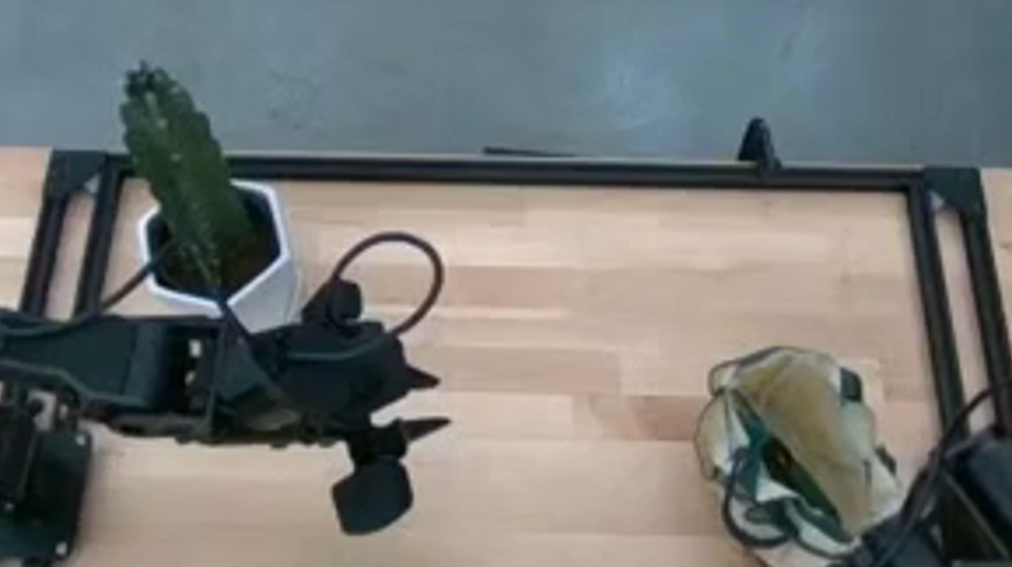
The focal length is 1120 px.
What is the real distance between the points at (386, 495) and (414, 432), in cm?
7.5
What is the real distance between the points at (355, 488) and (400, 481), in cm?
3.6
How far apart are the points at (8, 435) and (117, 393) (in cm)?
25.1
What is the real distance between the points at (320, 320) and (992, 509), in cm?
49.1
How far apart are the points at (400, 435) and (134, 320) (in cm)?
20.9
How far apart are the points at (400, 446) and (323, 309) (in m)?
0.123
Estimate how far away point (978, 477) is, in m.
0.691
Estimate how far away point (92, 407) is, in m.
0.729
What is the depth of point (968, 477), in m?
0.695
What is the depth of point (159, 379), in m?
0.732
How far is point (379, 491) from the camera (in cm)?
80.2
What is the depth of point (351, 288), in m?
0.861
